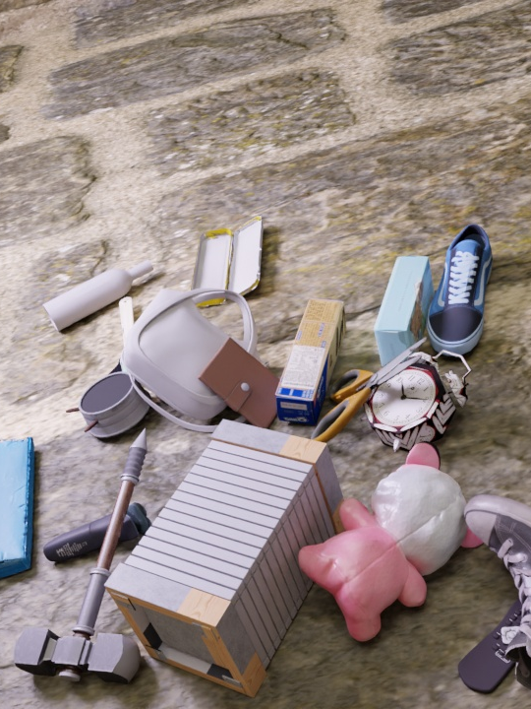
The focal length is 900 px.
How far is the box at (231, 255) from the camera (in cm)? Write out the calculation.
Opposite edges: (249, 220), (249, 292)
True span ~ 12.5 cm
Apparent span = 292 - 220 = 72 px
Depth = focal length * true span / apparent span = 900 * 12.5 / 72 = 156.2 cm
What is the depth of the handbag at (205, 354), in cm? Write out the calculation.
Opposite edges: (122, 371), (270, 371)
True span ~ 21.8 cm
Apparent span = 270 - 122 = 148 px
Depth = focal length * true span / apparent span = 900 * 21.8 / 148 = 132.6 cm
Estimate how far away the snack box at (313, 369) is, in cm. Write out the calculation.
Opposite edges: (332, 299), (291, 422)
True span ~ 18.7 cm
Apparent span = sqrt((332 - 291)**2 + (422 - 299)**2) = 130 px
Depth = focal length * true span / apparent span = 900 * 18.7 / 130 = 129.5 cm
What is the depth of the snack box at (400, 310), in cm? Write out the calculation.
Opposite edges: (412, 256), (384, 365)
True span ~ 16.5 cm
Apparent span = sqrt((412 - 384)**2 + (365 - 256)**2) = 113 px
Depth = focal length * true span / apparent span = 900 * 16.5 / 113 = 131.4 cm
